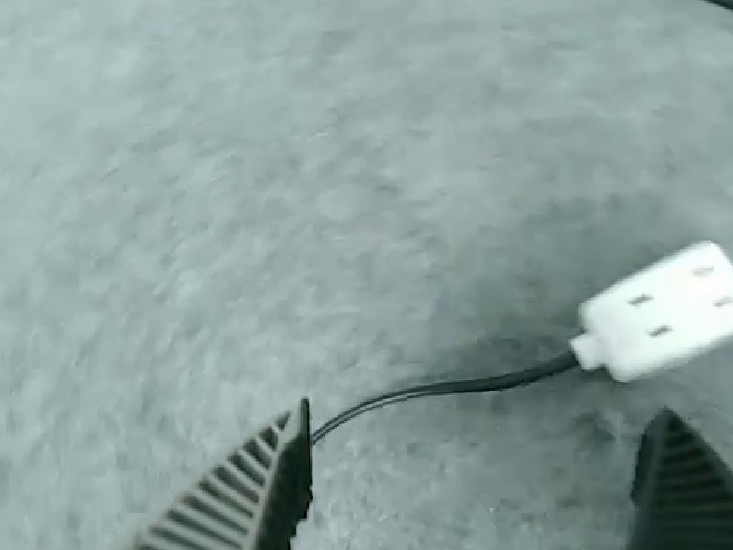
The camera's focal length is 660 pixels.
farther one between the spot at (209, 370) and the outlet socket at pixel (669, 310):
the spot at (209, 370)
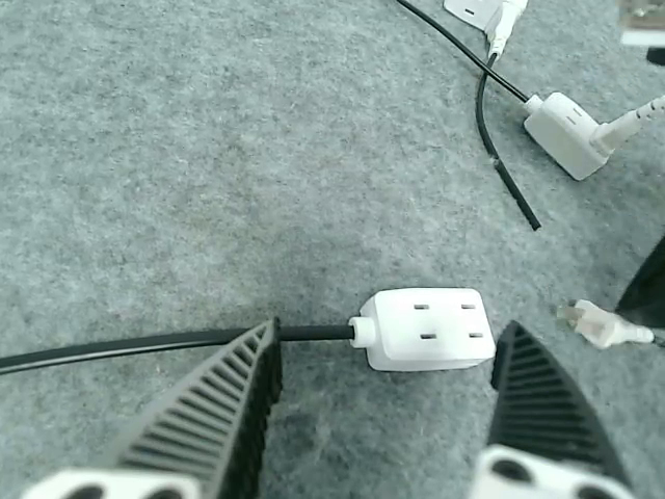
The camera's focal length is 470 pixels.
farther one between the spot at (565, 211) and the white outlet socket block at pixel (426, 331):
the spot at (565, 211)
